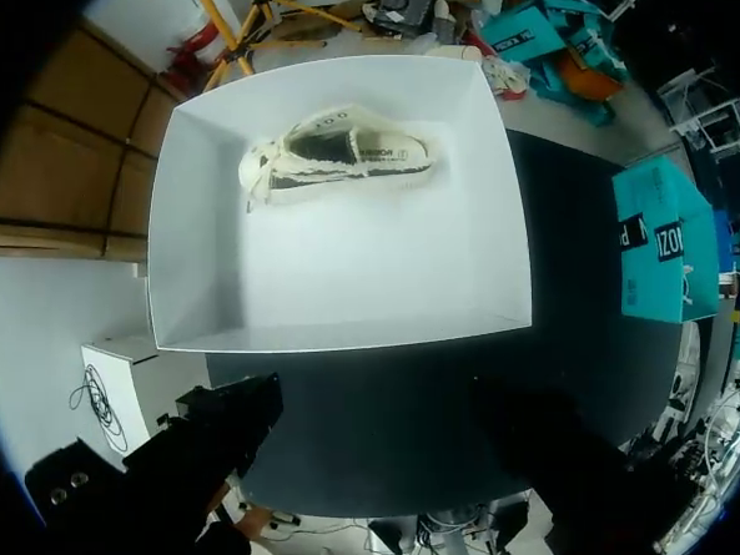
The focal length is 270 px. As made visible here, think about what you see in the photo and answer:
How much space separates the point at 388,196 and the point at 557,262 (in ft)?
0.933

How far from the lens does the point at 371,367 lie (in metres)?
0.346

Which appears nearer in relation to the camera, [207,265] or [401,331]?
[401,331]

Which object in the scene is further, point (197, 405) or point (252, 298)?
point (252, 298)

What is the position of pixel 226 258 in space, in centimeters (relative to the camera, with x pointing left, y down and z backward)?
(21.0, -2.8, -34.6)

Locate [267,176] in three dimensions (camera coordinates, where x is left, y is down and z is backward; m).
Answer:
(0.128, -0.127, -0.296)

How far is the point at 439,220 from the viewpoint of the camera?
343mm

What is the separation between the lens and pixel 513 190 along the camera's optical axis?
21.3 centimetres

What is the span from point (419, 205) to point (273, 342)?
250 millimetres

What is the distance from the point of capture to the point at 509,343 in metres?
0.343

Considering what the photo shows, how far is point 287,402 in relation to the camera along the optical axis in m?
0.348

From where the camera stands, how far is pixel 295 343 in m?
0.239

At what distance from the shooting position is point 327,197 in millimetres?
344

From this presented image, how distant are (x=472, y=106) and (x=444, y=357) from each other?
1.101 feet

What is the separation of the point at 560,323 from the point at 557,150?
0.306 metres

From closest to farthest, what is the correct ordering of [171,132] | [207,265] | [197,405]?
[197,405] < [171,132] < [207,265]

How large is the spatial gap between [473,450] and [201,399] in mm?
433

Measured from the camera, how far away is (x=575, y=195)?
0.343m

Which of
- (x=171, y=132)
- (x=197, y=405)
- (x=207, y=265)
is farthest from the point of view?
(x=207, y=265)

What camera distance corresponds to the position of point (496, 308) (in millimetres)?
276

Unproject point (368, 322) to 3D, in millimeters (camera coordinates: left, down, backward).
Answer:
(2, 57, -332)

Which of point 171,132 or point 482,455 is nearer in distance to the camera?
point 171,132

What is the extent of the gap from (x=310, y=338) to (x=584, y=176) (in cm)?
53.1
